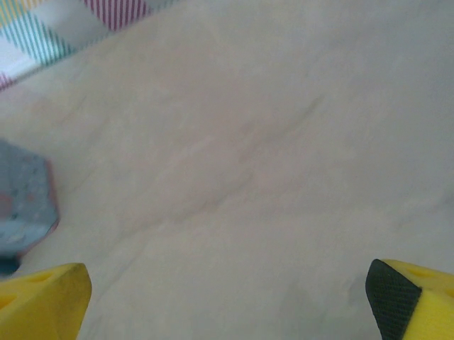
The forward offset of the tin at (25, 202) from the gripper's fingertips along the gripper's axis is 203mm.
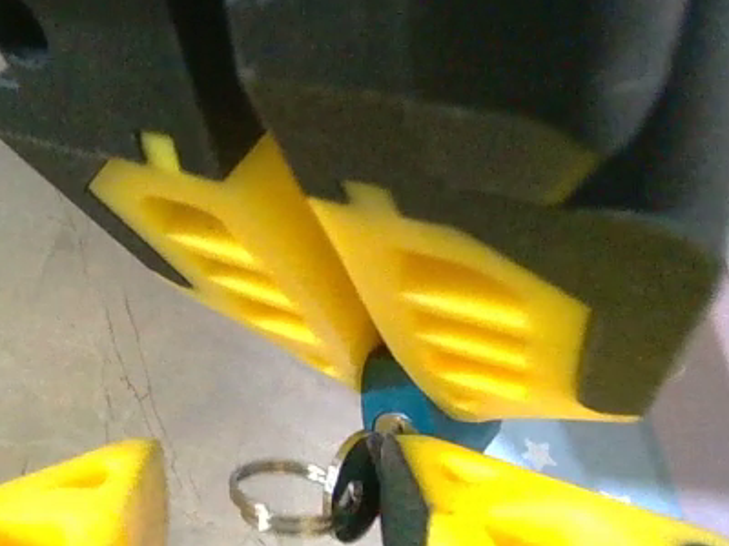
The forward offset of the small blue padlock at (392, 399) from the gripper's fingertips along the gripper's axis is 6mm.
